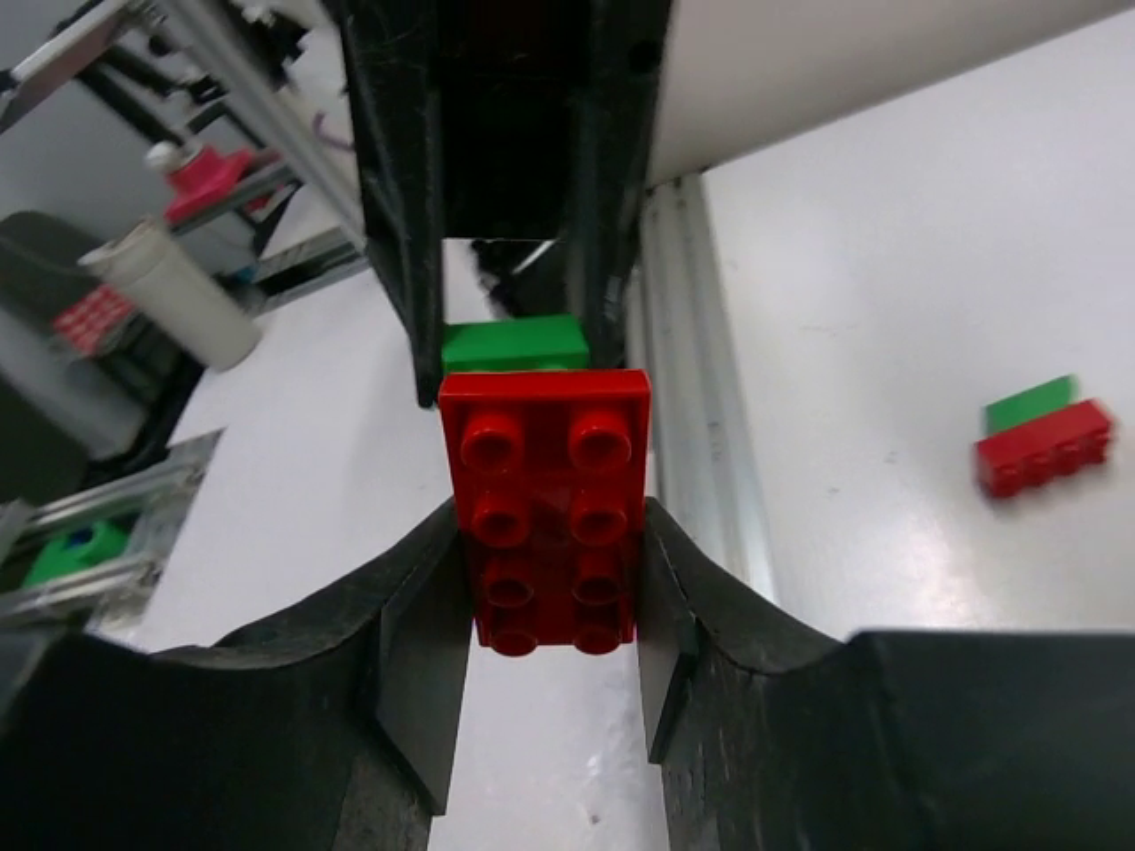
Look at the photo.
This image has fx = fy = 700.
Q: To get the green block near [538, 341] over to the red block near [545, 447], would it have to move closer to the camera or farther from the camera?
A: Closer.
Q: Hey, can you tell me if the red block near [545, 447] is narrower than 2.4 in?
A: Yes.
